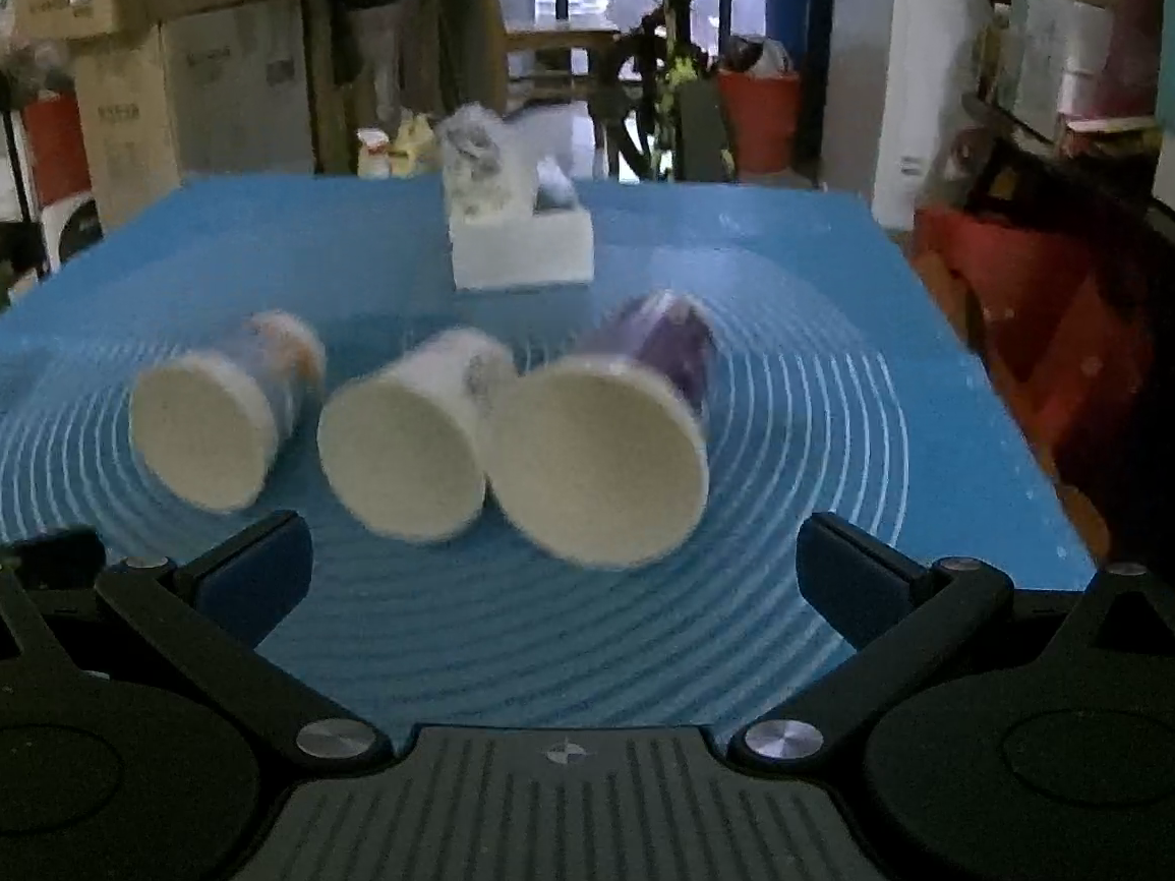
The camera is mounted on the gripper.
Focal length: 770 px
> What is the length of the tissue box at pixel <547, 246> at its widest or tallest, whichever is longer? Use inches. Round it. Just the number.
4
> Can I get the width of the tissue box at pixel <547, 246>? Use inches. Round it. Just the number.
2
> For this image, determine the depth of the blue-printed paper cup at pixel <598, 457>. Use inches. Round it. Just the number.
11
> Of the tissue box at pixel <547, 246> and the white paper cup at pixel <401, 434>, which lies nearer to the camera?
white paper cup
